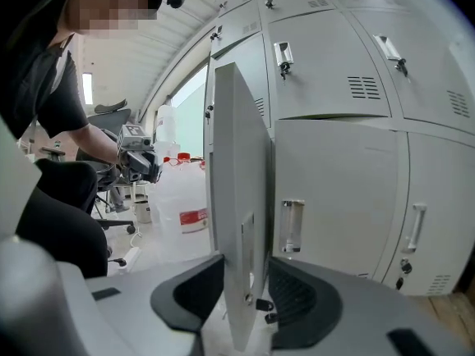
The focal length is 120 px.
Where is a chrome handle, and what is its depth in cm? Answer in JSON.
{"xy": [292, 209], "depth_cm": 21.9}
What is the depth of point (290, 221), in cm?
22.2
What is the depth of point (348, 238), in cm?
19.2
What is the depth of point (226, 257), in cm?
10.8
